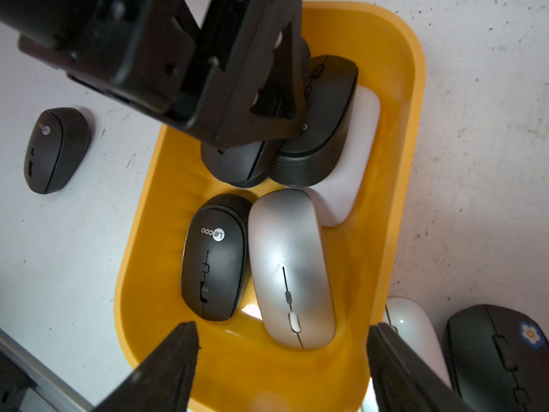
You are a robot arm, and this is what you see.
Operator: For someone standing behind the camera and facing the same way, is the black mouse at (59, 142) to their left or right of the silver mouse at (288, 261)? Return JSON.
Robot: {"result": "left"}
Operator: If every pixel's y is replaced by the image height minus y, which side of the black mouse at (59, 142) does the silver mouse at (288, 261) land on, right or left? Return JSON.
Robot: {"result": "right"}
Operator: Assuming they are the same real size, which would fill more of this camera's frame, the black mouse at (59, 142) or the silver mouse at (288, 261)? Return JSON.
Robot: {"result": "the silver mouse"}
